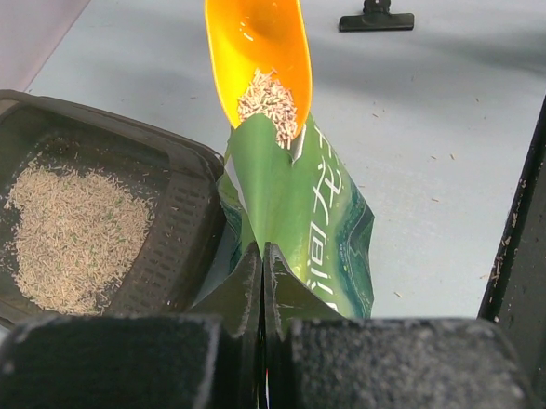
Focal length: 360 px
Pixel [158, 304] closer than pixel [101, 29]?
yep
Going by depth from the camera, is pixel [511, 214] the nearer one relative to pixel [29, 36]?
yep
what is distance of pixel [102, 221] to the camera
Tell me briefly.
It's roughly 463 mm from the lens.
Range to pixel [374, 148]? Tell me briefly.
Approximately 453 mm.
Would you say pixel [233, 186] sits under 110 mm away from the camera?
nope
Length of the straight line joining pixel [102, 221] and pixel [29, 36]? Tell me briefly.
My estimate is 346 mm.
